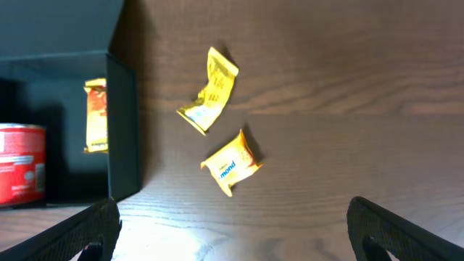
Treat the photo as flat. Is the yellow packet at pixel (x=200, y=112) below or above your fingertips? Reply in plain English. The yellow packet at pixel (x=200, y=112) appears above the fingertips in the photo.
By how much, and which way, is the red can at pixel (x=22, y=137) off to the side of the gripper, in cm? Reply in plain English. The lateral move that lines the hand up with the red can at pixel (x=22, y=137) is 26.7 centimeters left.
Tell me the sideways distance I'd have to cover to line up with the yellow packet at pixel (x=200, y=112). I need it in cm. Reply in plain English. Relative to the jaws, the side-to-side position of the yellow packet at pixel (x=200, y=112) is 4.1 centimeters left.
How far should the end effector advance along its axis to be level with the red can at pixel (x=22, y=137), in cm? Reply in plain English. Counting only the direction the gripper points, the red can at pixel (x=22, y=137) is ahead of the jaw tips by 19.3 centimeters.
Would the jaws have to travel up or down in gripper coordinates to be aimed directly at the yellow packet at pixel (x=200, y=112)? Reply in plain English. For pointing at the yellow packet at pixel (x=200, y=112), the required vertical shift in the end effector's frame is down.
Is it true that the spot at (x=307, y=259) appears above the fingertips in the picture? No.
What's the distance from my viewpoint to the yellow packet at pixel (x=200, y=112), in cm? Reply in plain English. The camera sees the yellow packet at pixel (x=200, y=112) at a depth of 31.6 centimeters.
